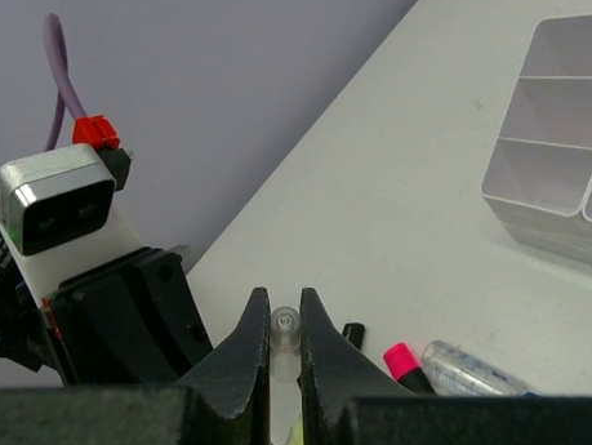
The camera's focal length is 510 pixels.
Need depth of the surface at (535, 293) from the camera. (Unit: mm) About 433mm.
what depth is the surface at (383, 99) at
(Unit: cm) About 78.3cm.
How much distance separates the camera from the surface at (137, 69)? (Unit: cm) About 75.5cm.
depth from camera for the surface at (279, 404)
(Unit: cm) About 53.7cm.
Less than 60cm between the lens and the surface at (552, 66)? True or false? True.
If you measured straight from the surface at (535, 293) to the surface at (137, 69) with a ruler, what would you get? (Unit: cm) About 61.9cm.
